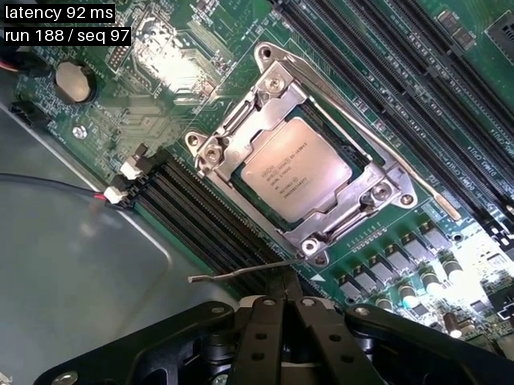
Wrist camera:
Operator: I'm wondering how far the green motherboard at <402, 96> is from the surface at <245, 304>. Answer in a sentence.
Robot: It's about 107 mm.
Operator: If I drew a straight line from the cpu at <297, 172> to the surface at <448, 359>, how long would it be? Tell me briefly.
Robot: Best guess: 95 mm.
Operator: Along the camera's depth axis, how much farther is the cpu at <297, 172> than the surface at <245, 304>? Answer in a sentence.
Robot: It's 31 mm farther away.
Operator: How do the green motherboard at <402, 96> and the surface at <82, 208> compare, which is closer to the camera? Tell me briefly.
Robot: The green motherboard at <402, 96>, I think.
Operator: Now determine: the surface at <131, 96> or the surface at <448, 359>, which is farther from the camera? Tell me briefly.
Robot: The surface at <131, 96>.
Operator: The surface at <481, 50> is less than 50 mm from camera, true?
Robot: no
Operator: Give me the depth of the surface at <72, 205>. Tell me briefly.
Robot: 171 mm.
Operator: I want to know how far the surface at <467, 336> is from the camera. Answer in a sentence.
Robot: I'd estimate 176 mm.
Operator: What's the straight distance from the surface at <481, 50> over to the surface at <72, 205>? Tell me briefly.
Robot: 204 mm or so.
